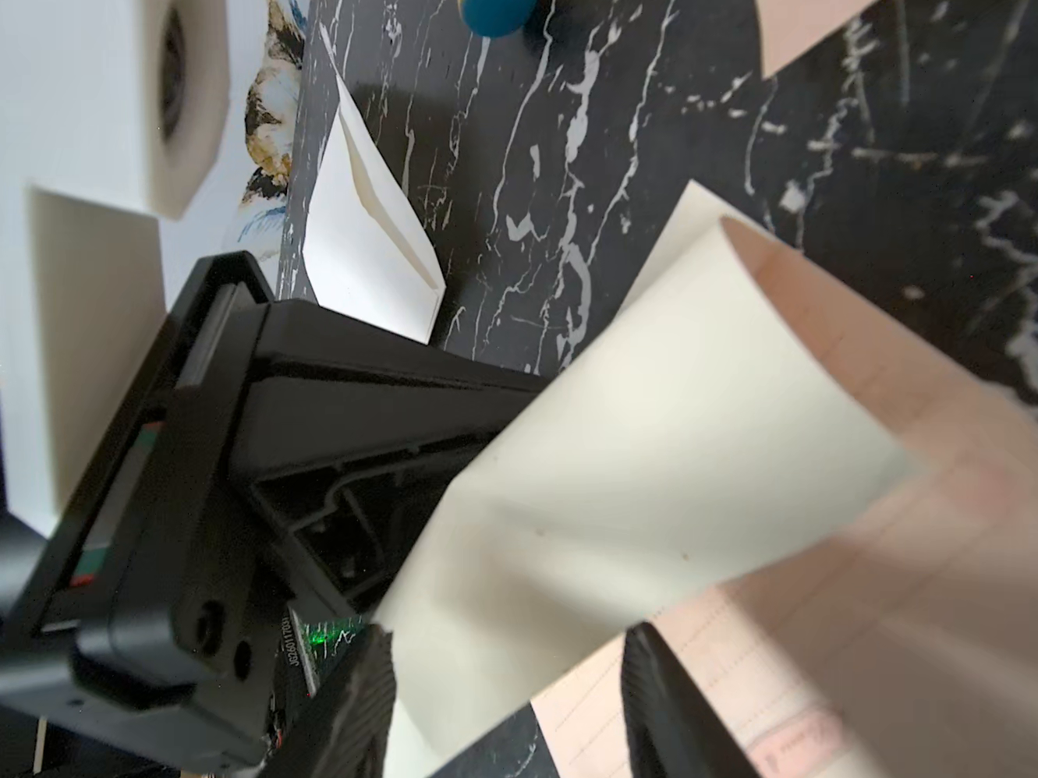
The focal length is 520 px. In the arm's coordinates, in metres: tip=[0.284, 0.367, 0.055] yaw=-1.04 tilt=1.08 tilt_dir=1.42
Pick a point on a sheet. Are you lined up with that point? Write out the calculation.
Sheet: pixel (1016, 646)
Going straight down, the gripper lands at: (574, 629)
Error right in the image ≈ 0.059 m
Error up in the image ≈ 0.009 m (as if seen from straight overhead; perspective puts the point's pixel below the landing spot)
Image right, in the arm's axes = (cos(yaw), sin(yaw)) = (cos(-1.04), sin(-1.04)) = (0.506, -0.862)
Image up, in the arm's axes = (-sin(yaw), cos(yaw)) = (0.862, 0.506)
Move = error right * image right + error up * image up = 0.059 * (0.506, -0.862) + 0.009 * (0.862, 0.506) = (0.038, -0.046) m
Goal = tip + move = (0.284, 0.367) + (0.038, -0.046) = (0.322, 0.321) m
Distance to move = sqrt(0.038^2 + (-0.046)^2) = 0.060 m
Lined up (within 0.02 m)? 0.060 >= 0.02, so no
